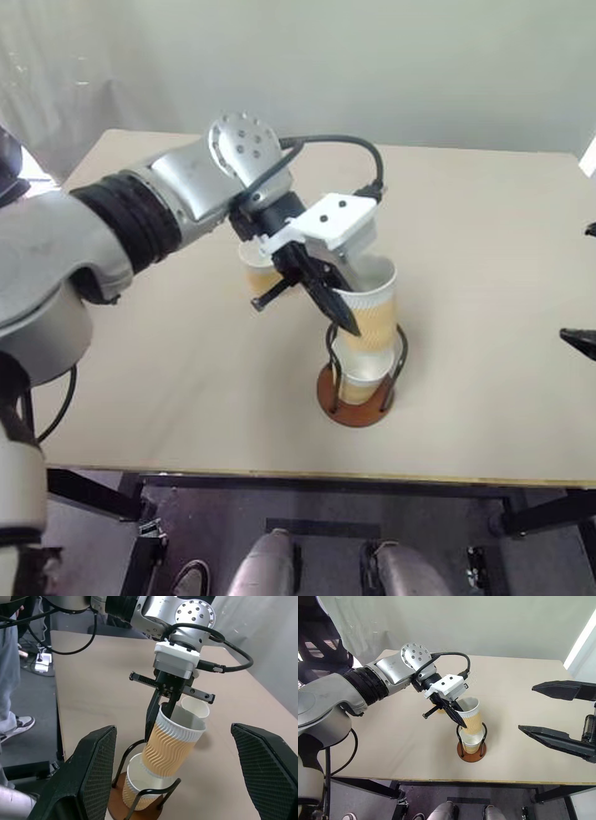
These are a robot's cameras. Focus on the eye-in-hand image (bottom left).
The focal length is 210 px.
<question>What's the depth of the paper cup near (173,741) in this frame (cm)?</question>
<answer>26.1 cm.</answer>
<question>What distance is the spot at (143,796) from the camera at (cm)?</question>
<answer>28.3 cm.</answer>
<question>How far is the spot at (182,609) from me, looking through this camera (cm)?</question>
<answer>27.4 cm.</answer>
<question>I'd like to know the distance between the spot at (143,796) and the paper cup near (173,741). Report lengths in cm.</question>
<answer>8.7 cm.</answer>
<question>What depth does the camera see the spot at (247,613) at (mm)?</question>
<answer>951 mm.</answer>
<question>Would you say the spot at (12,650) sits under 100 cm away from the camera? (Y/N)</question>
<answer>Y.</answer>
